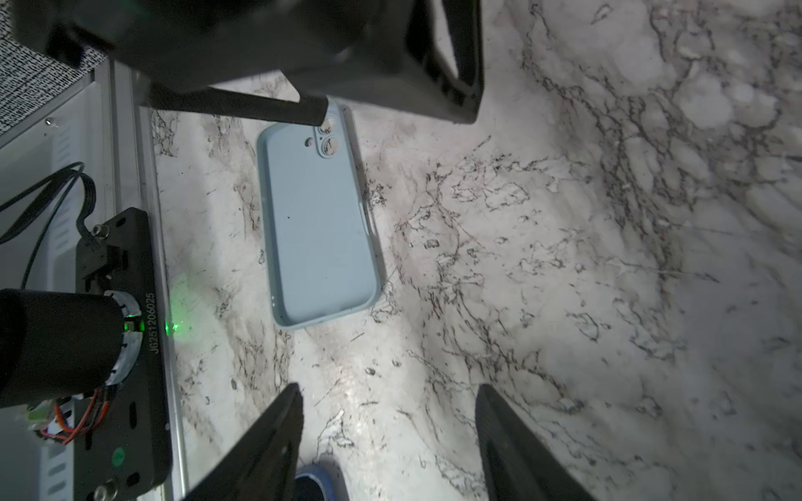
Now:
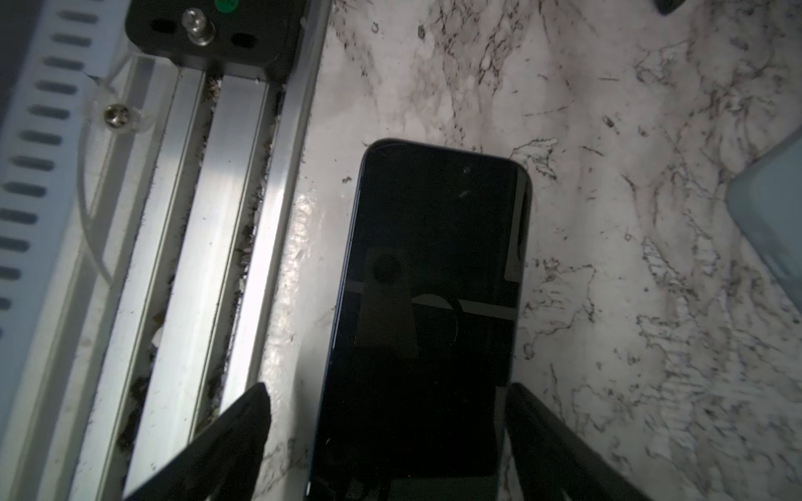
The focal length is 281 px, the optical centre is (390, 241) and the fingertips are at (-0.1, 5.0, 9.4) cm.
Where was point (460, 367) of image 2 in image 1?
out of view
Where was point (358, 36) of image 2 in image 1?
[200, 413]
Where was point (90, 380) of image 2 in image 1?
out of view
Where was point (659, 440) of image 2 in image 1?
out of view
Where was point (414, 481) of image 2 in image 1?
out of view
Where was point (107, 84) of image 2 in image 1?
out of view
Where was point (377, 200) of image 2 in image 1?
out of view
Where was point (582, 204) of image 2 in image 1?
[379, 455]
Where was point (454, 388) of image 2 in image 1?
out of view
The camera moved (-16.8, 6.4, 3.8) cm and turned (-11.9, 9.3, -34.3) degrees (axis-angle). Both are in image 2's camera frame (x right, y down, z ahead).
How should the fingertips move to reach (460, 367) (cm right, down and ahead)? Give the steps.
Same point in image 1: out of view, so can't triangulate
Depth ≈ 10.5 cm
Right of the camera ≈ 2.6 cm
Down from the camera ≈ 4.4 cm
Offset = (right, down, depth) - fingertips = (2.6, 4.4, 10.5) - (-0.1, 5.0, 9.4) = (2.7, -0.6, 1.1) cm
Between the fingers? maybe
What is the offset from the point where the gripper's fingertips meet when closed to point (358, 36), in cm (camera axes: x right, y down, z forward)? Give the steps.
Same point in image 1: (200, 413)
Lens distortion: small
Corrected for the turn = (200, 413) rotated by (11.9, -9.3, 34.3) degrees = (85, 207)
Disparity in x = 85 - 358 = -273 px
Pixels from centre = 85 - 390 = -305 px
Depth = (focal length × move right - pixels from centre × move ahead) / disparity = (281 × (-16.8) - (-305) × 3.8) / (-273) = (-4720.8 - (-1159)) / (-273) = -3561.8 / (-273) = 13.0 cm
Right of the camera ≈ -1.4 cm
Down from the camera ≈ -8.9 cm
Offset = (right, down, depth) - fingertips = (-1.4, -8.9, 13.0) - (-0.1, 5.0, 9.4) = (-1.3, -13.9, 3.6) cm
Between the fingers? no
